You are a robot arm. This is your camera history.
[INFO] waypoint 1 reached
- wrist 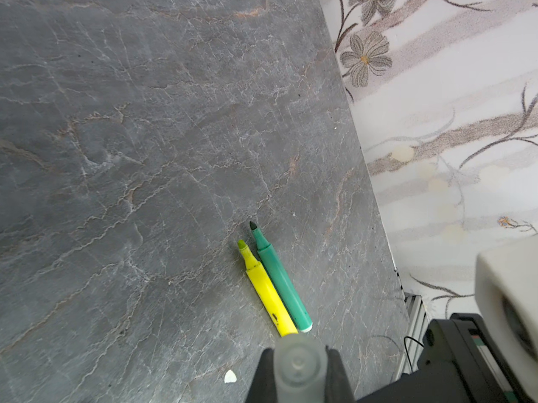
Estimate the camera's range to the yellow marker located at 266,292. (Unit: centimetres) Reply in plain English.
Looks like 25.5 cm.
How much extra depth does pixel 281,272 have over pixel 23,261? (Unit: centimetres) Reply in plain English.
Pixel 281,272 sits 11.8 cm further back.
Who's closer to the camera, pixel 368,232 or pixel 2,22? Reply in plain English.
Pixel 2,22.
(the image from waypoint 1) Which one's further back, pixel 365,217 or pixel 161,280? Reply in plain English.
I'd go with pixel 365,217.
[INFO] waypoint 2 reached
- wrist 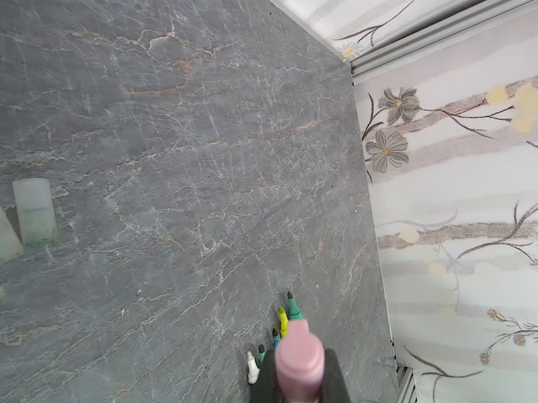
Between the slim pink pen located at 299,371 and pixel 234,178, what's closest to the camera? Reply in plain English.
The slim pink pen located at 299,371 is the nearer one.
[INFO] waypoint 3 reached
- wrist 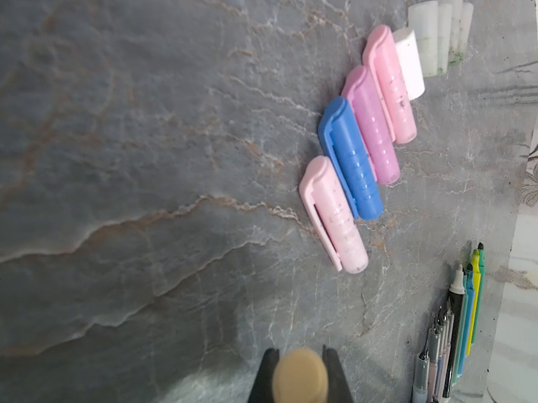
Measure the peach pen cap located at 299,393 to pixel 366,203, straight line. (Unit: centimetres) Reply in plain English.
About 8.5 cm apart.
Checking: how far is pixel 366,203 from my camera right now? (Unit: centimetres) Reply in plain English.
The depth is 13.3 cm.
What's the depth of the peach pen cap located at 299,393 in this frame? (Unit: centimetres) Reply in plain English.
Depth: 7.2 cm.
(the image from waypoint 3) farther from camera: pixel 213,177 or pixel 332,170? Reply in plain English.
Pixel 332,170, by depth.
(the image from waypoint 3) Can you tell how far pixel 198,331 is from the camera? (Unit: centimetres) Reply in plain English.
Pixel 198,331 sits about 9.5 cm away.
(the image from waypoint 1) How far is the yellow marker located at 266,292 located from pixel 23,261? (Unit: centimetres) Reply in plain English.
I get 16.2 cm.
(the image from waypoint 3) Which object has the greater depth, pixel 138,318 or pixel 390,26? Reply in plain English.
Pixel 390,26 is further.
